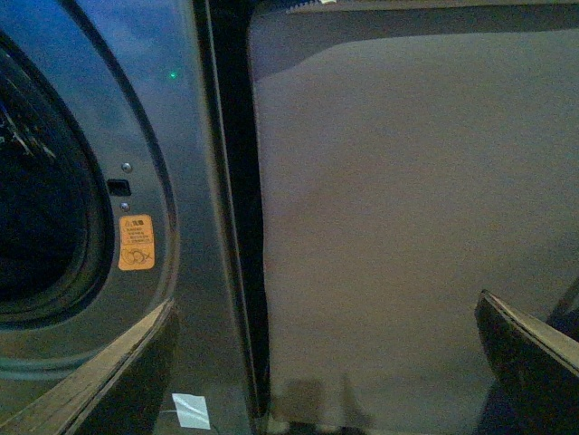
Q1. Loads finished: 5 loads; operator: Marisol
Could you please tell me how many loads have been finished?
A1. 5 loads

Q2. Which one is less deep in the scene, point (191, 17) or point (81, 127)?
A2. point (191, 17)

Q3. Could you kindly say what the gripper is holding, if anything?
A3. Nothing that can be seen.

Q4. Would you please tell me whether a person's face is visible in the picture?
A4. No, no face is visible.

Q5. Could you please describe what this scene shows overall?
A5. The view shows the front of a metallic machine with a large round door, which looks like a front-loading washer or dryer, on the left. Beside it, past a dark vertical gap, is a broad, plain grey surface. Two gripper fingers reach in from the lower left and lower right.

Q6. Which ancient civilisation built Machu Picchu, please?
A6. The Inca

